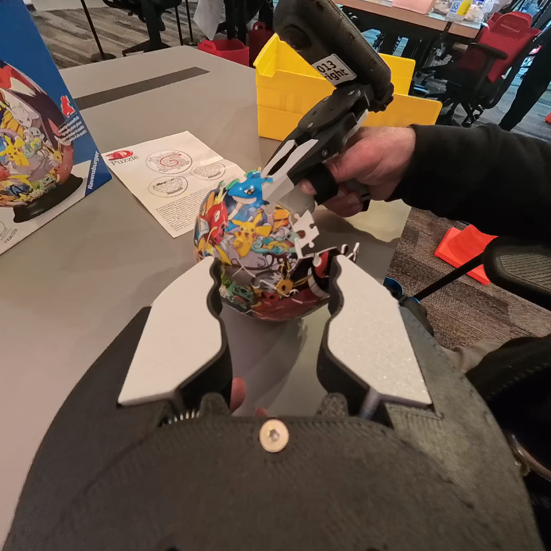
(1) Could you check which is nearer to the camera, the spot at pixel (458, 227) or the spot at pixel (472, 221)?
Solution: The spot at pixel (472, 221).
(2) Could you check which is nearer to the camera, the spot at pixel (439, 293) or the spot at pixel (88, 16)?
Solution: The spot at pixel (439, 293).
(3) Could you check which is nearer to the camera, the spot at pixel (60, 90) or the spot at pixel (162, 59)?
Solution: The spot at pixel (60, 90).
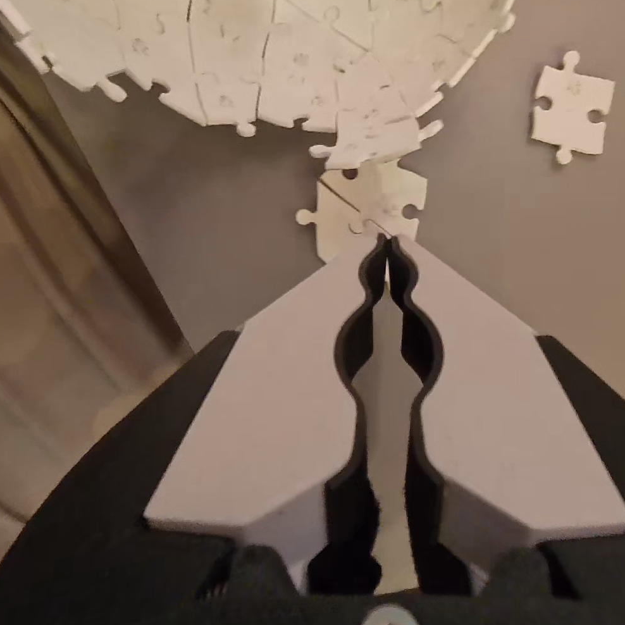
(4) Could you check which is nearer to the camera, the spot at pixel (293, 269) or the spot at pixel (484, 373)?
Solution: The spot at pixel (484, 373).
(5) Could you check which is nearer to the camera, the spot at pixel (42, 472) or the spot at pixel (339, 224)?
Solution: The spot at pixel (339, 224).
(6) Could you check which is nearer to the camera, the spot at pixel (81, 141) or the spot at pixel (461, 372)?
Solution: The spot at pixel (461, 372).
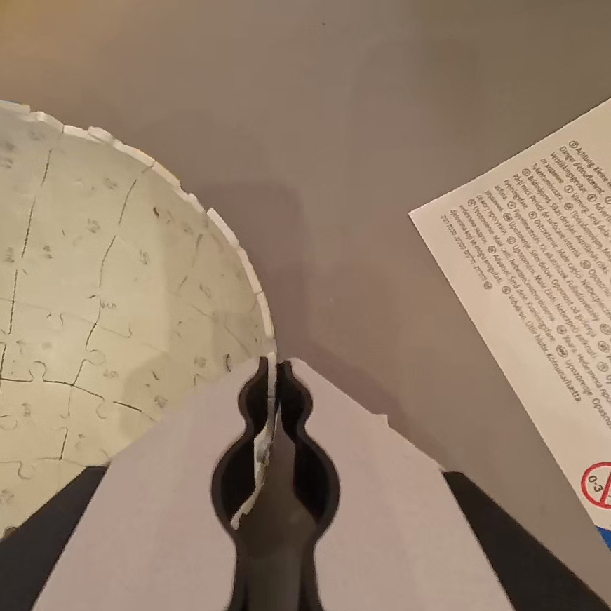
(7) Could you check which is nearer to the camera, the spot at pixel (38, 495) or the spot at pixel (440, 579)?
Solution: The spot at pixel (440, 579).
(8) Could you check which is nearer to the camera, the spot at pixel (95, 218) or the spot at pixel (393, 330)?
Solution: The spot at pixel (95, 218).
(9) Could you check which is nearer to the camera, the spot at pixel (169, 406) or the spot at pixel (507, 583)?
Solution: The spot at pixel (507, 583).
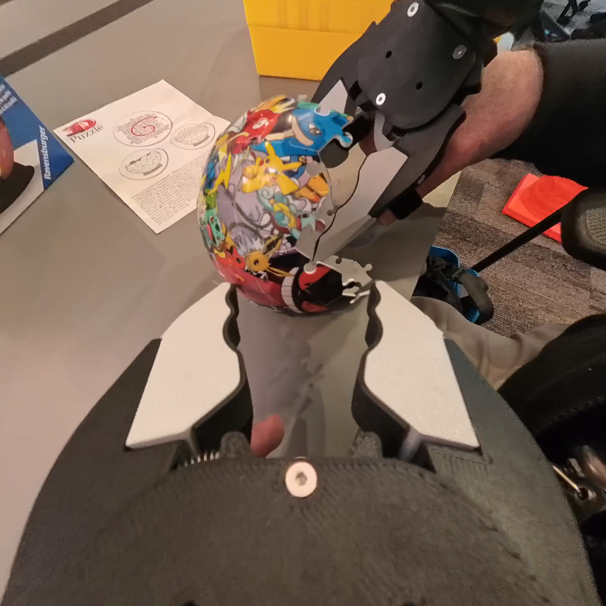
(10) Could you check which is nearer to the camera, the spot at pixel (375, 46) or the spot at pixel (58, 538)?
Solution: The spot at pixel (58, 538).
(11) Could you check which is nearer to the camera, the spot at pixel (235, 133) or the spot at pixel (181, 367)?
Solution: The spot at pixel (181, 367).
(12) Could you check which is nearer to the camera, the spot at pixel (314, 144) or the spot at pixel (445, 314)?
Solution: The spot at pixel (314, 144).
